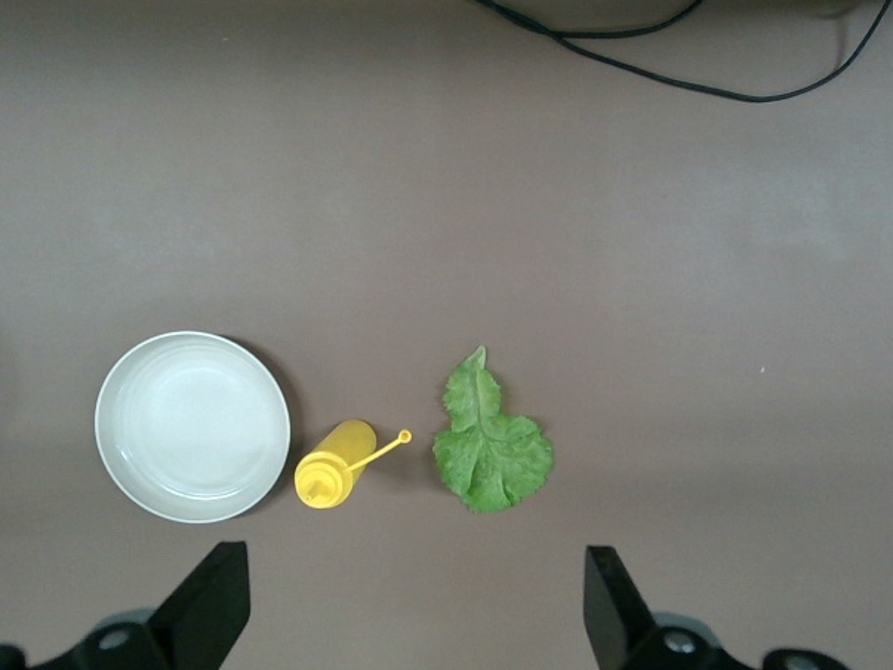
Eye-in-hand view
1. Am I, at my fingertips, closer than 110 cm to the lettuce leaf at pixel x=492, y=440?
yes
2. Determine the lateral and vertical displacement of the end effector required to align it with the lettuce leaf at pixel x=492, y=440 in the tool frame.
right: 4.8 cm; down: 8.2 cm
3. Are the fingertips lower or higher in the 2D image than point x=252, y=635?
higher
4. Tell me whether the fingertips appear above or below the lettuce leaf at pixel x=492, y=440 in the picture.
below
